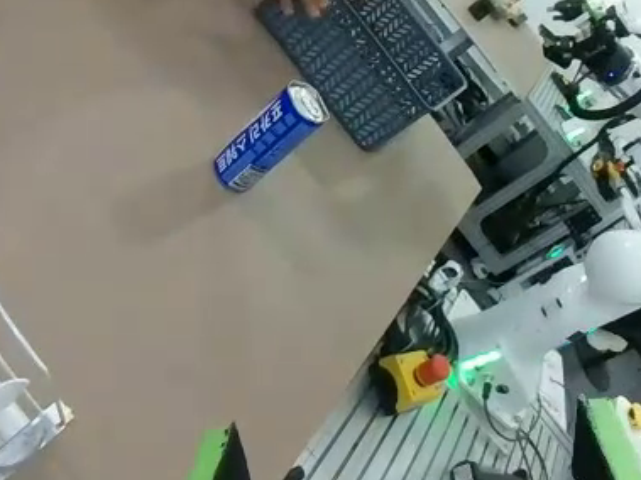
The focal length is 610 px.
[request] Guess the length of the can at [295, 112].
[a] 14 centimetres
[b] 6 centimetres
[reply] a
